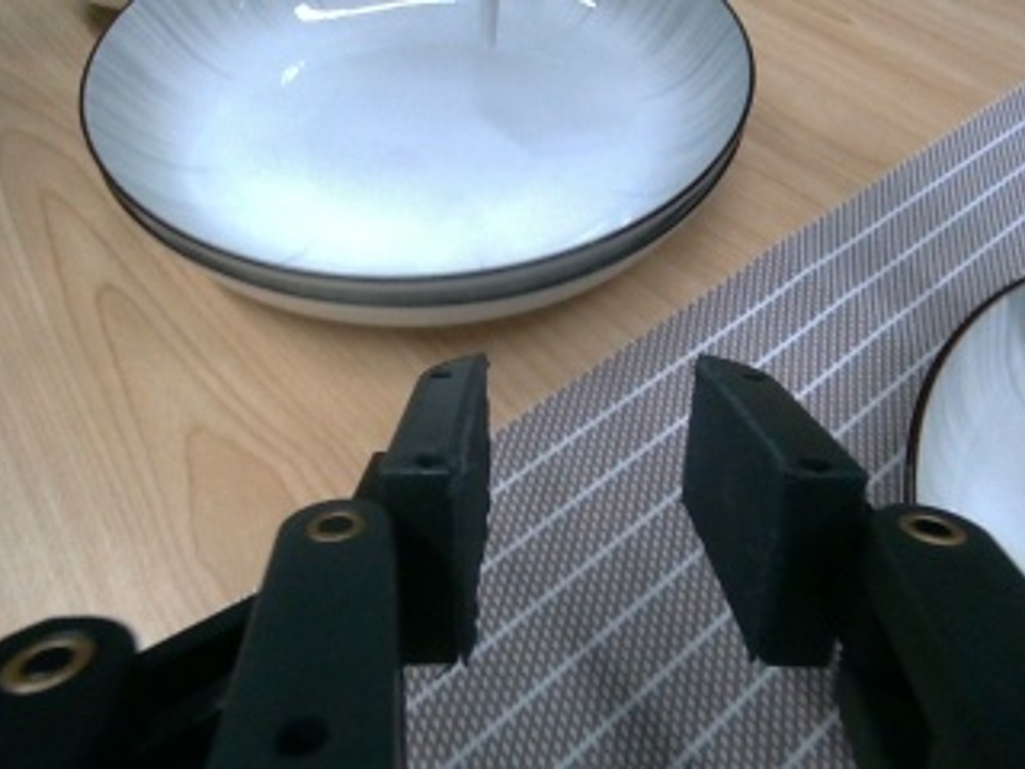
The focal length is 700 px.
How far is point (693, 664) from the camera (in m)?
0.14
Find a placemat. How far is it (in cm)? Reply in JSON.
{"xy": [610, 680], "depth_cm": 13.3}
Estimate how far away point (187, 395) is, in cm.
17.0
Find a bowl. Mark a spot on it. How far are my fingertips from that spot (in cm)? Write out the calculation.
Where the fingertips would meet: pixel (575, 424), depth ≈ 11.2 cm
Bowl: pixel (411, 161), depth ≈ 20.9 cm
Ahead = object depth − fingertip depth = 20.9 − 11.2 = 9.7 cm
Right of the fingertips ≈ -4.2 cm
Down from the fingertips ≈ -7.3 cm
Distance = √(ahead² + right² + down²) = √(9.7² + (-4.2)² + (-7.3)²) = 12.8 cm
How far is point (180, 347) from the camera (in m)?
0.18
